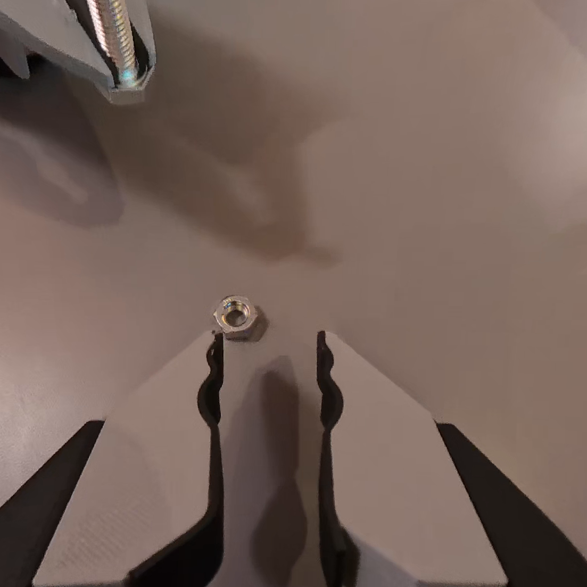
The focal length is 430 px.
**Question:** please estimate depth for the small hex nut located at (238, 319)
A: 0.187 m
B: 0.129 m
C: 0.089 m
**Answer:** A: 0.187 m

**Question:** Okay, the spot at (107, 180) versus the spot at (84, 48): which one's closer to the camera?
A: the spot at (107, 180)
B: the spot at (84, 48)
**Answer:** B: the spot at (84, 48)

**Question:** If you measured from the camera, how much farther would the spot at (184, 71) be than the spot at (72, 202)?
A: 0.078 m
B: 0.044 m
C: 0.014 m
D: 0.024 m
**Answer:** B: 0.044 m

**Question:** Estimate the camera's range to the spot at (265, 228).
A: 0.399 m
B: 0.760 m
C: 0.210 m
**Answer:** C: 0.210 m

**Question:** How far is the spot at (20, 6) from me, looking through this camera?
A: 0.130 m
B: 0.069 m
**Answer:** A: 0.130 m

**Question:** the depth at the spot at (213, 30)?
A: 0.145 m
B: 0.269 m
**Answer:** B: 0.269 m

